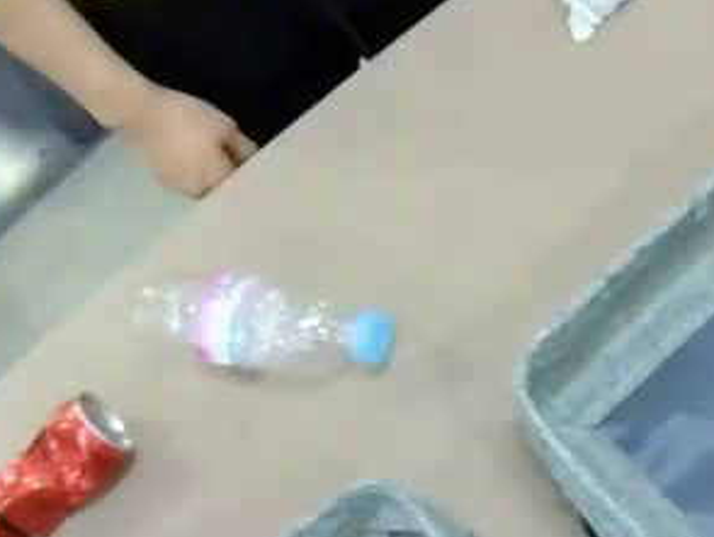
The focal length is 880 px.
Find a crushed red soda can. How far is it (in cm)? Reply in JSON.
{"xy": [78, 453], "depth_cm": 54.1}
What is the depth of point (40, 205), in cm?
203.0
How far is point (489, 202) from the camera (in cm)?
56.0
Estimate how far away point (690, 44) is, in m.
0.55
